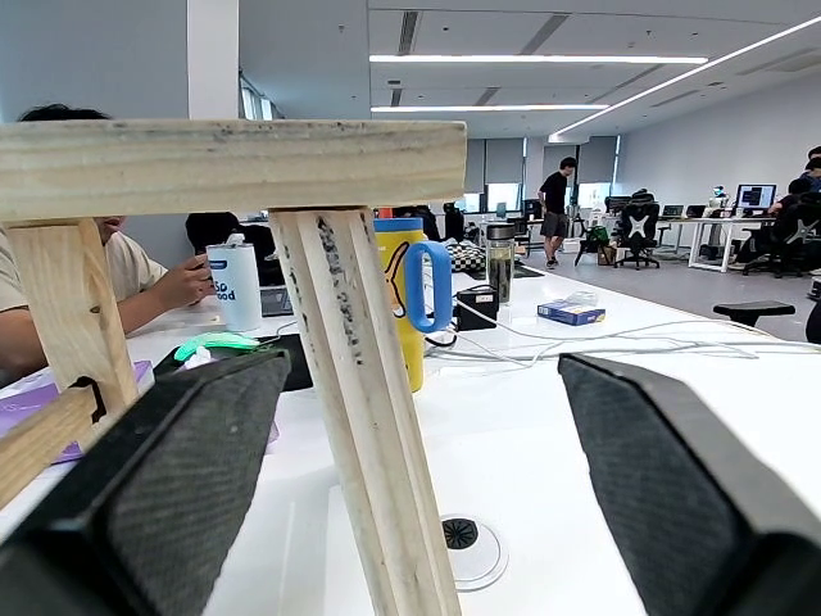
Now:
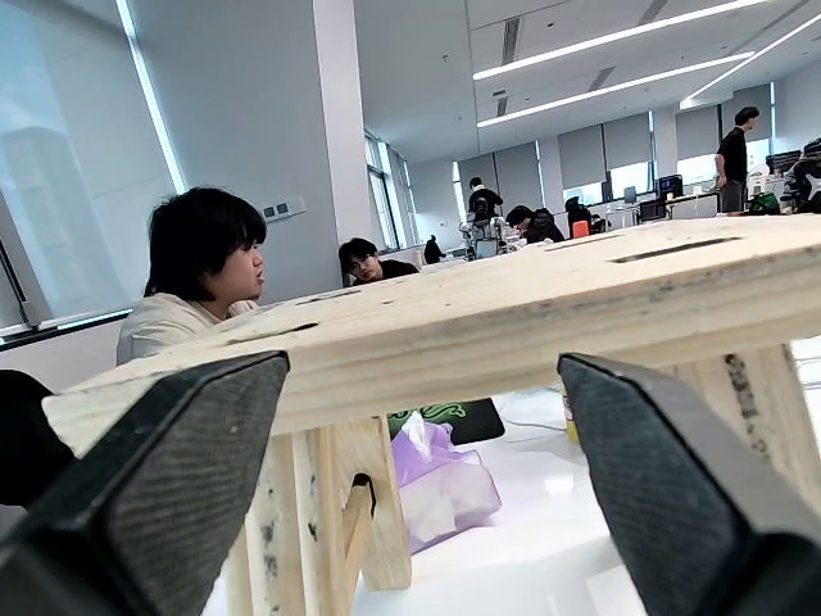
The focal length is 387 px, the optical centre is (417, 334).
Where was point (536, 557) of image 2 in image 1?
[294, 475]
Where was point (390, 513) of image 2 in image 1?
hidden
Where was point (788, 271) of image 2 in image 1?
[326, 140]
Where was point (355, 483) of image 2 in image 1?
[76, 384]
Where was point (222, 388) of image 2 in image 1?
on the gripper
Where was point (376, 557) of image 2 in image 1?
hidden
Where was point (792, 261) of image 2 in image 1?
[327, 131]
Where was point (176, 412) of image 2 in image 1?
on the gripper
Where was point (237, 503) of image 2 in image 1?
on the gripper
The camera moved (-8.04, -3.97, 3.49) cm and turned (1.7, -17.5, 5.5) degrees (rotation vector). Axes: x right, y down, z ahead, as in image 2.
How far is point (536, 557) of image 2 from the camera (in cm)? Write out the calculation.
Same point in image 1: (294, 475)
Lens distortion: small
Without the rotation = (294, 475) rotated by (-1.7, 17.5, -5.5) degrees = (429, 487)
Shift in x = 429 − 536 = -107 px
Pixels from centre = 429 − 417 = 12 px
Depth = (focal length × move right − pixels from centre × move ahead) / shift = (387 × (-8.04) − 12 × 3.49) / (-107) = (-3111.48 − 41.88) / (-107) = -3153.36 / (-107) = 29.5 cm
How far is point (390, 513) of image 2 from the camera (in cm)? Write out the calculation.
Same point in image 1: hidden, so can't triangulate
Depth by eye ≈ 25.7 cm
